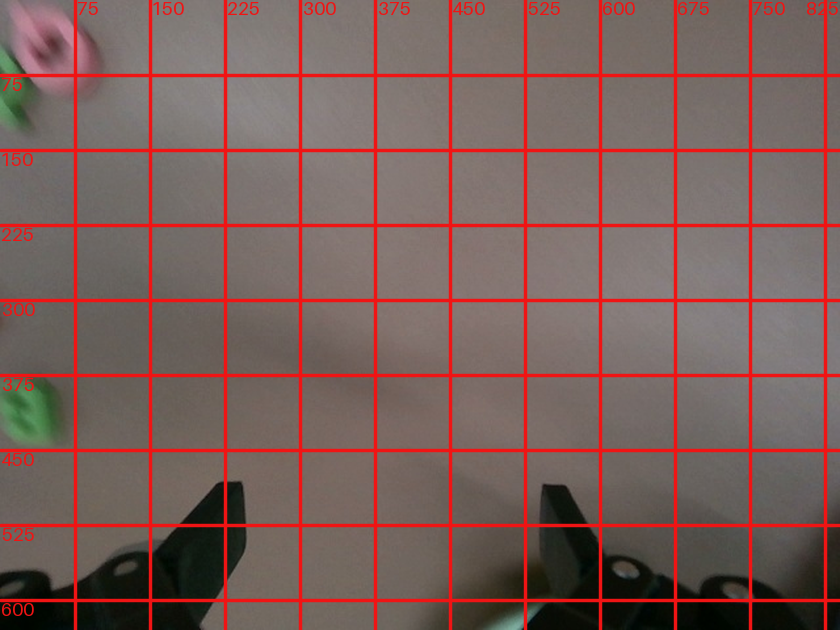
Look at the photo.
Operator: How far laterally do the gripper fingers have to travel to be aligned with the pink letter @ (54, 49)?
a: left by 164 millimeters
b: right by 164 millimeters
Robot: a
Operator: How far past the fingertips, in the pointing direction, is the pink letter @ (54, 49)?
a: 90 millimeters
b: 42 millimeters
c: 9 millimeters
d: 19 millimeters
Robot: a
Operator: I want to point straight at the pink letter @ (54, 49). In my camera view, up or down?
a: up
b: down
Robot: a
